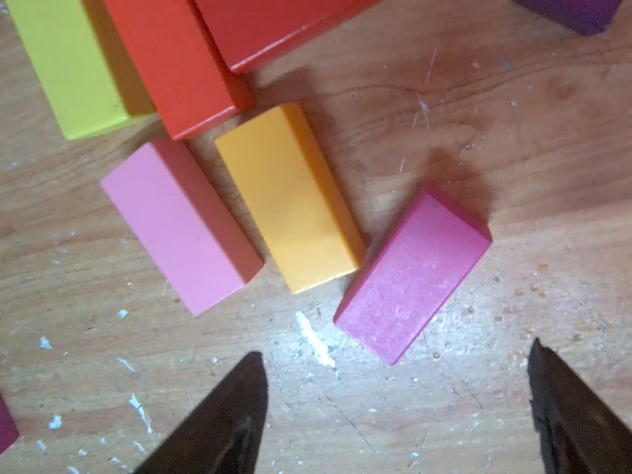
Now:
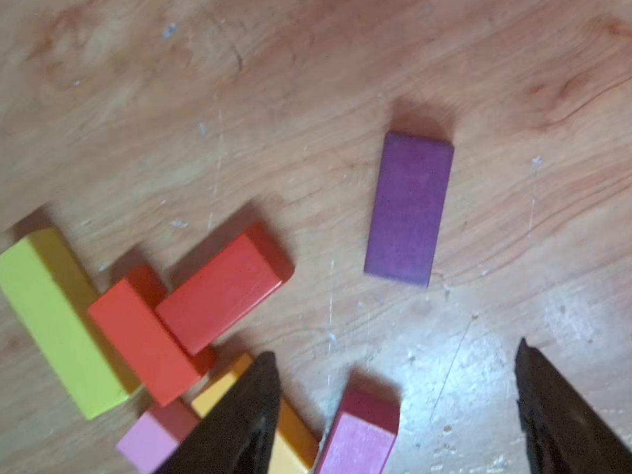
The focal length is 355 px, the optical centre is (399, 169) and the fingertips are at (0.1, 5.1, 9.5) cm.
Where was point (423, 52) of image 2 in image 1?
out of view
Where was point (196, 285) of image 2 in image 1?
out of view
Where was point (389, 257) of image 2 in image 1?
out of view
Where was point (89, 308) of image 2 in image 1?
out of view
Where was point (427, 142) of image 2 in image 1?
out of view
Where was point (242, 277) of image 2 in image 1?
out of view
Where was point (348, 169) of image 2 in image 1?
out of view
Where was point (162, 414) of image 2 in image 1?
[169, 152]
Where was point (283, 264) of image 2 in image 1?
out of view
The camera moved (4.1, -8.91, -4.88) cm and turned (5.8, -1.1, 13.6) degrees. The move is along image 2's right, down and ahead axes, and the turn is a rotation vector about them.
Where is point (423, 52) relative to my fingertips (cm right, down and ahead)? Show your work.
In image 1: out of view, so can't triangulate
Depth by eye ≈ 15.6 cm
Right of the camera ≈ 1.1 cm
Down from the camera ≈ -4.8 cm
From the fingertips = (right, down, depth) − fingertips = (1.1, -4.8, 15.6) − (0.1, 5.1, 9.5) = (1.0, -9.9, 6.1) cm
Between the fingers? no
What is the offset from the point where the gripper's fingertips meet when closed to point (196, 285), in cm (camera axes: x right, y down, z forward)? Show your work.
In image 1: out of view, so can't triangulate
Depth by eye ≈ 16.5 cm
Right of the camera ≈ -9.4 cm
Down from the camera ≈ 5.1 cm
From the fingertips = (right, down, depth) − fingertips = (-9.4, 5.1, 16.5) − (0.1, 5.1, 9.5) = (-9.5, 0.0, 7.0) cm
Between the fingers? no
